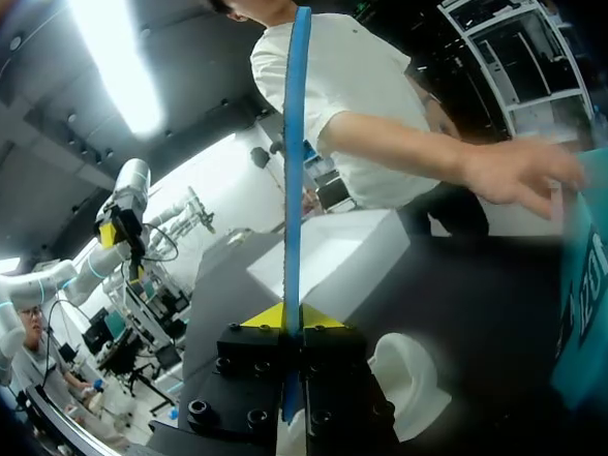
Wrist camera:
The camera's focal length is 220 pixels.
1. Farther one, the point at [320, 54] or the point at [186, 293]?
the point at [186, 293]
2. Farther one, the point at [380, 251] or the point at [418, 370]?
the point at [380, 251]
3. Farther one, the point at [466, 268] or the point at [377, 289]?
the point at [377, 289]
